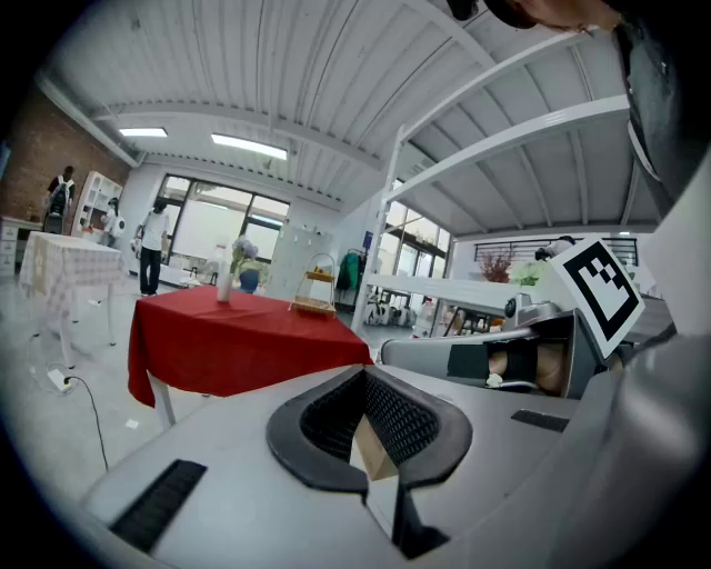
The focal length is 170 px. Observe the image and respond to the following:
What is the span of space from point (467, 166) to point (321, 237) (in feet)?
10.923

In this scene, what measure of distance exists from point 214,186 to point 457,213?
4.887m

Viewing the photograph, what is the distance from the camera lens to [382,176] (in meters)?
2.376

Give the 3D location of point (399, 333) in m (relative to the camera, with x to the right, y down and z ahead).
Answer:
(0.761, 0.961, 3.087)

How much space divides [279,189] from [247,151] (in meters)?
1.096

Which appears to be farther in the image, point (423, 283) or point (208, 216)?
point (208, 216)

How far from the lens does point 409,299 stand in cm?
477.2

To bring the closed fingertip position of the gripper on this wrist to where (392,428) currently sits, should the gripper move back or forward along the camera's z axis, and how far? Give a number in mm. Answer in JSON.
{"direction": "back", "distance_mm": 32}

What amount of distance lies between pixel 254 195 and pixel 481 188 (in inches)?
175.70

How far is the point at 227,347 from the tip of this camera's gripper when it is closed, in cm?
50.0

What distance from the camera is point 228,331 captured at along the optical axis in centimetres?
40.1

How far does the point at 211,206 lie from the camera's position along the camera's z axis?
115.88 inches

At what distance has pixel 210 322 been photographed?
38.1 centimetres

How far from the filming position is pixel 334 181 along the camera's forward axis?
10.179 ft

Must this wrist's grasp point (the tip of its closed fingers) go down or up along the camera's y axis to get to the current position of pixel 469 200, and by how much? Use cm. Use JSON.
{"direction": "up", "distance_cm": 42.1}

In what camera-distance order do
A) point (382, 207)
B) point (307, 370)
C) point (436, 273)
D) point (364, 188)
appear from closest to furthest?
point (307, 370)
point (382, 207)
point (364, 188)
point (436, 273)

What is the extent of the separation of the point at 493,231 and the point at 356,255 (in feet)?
10.780

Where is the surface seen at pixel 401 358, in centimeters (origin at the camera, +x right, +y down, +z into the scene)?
(3.2, 5.7, 12.1)

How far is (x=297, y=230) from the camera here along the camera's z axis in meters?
3.241

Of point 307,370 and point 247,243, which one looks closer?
point 307,370

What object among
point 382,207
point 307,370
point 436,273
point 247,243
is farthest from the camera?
point 436,273

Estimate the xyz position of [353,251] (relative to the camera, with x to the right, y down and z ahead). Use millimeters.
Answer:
(-141, -808, 4173)

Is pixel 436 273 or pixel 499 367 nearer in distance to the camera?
pixel 499 367

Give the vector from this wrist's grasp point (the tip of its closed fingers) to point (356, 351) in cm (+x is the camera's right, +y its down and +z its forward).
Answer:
(-2.0, 18.9, 46.4)

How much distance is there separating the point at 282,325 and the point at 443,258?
21.798 ft

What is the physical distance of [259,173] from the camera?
3.058 meters

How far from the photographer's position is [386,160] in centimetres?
218.8
